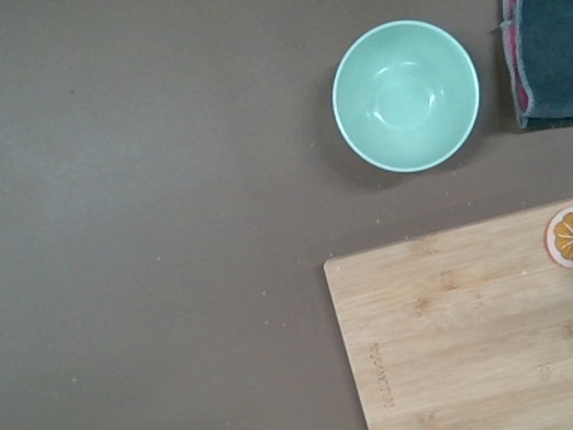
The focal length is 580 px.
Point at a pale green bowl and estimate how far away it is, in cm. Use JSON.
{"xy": [406, 81], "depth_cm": 50.8}
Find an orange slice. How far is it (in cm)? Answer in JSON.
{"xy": [572, 230], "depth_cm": 52.7}
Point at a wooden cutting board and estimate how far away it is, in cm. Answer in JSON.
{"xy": [473, 335], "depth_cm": 55.2}
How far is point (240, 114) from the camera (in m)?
0.530
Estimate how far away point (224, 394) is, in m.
0.583
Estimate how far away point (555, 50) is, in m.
0.497
